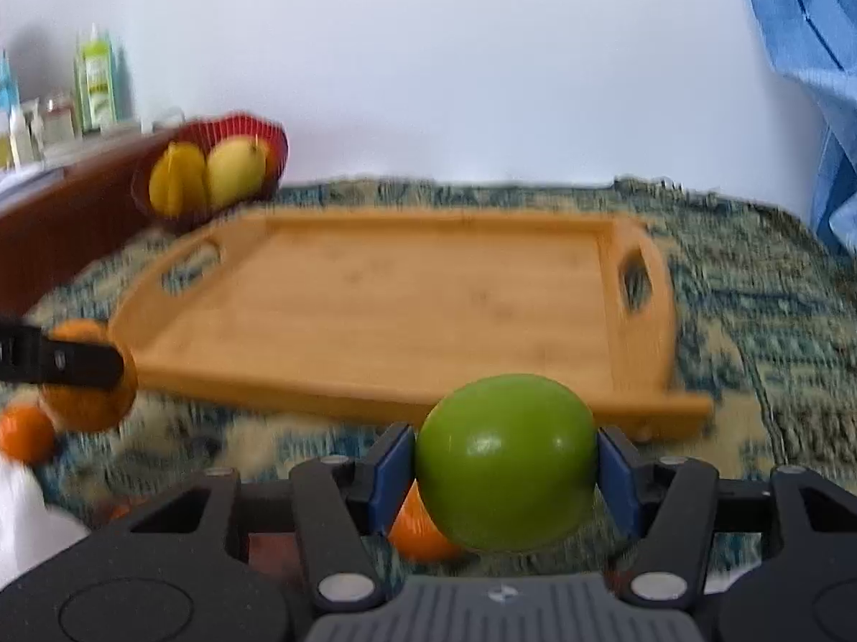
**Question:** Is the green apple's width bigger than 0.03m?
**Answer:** Yes.

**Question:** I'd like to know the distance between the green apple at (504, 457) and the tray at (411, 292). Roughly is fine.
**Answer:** 0.26m.

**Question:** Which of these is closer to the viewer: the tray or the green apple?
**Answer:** The green apple.

